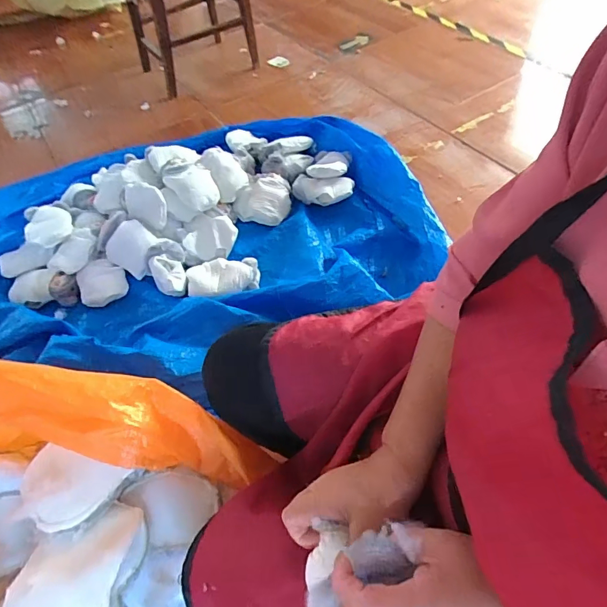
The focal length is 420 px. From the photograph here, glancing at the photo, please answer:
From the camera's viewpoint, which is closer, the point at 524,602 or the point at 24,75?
the point at 524,602

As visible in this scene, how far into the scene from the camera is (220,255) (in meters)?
1.110

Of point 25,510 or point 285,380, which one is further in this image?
point 25,510

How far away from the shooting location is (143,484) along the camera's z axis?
0.586 m

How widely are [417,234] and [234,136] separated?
0.690m

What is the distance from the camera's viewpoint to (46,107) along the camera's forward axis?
5.242 feet

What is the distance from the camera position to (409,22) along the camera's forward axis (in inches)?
75.46

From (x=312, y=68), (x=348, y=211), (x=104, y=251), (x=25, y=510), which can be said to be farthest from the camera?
(x=312, y=68)

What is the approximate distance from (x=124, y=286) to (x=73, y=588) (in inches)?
29.93

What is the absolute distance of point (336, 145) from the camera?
4.309 feet

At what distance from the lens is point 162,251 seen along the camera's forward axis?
1026mm

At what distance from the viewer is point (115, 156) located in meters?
1.295

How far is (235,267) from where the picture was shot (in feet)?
3.479

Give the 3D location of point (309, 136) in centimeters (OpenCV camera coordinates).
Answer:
(2.0, -52.7, 131.5)

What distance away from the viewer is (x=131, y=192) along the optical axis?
1086 mm

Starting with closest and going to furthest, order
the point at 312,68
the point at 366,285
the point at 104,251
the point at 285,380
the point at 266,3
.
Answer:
1. the point at 285,380
2. the point at 366,285
3. the point at 104,251
4. the point at 312,68
5. the point at 266,3

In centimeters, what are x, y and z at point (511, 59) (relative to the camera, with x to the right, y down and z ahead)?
(86.8, -101.7, 172.7)

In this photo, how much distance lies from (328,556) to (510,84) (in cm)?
185.0

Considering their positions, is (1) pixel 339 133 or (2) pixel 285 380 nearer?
(2) pixel 285 380

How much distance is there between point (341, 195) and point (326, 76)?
0.758m

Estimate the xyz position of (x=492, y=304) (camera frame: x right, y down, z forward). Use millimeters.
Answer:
(132, 1, 290)

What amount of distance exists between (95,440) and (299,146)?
1057mm

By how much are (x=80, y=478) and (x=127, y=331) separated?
1.676 ft
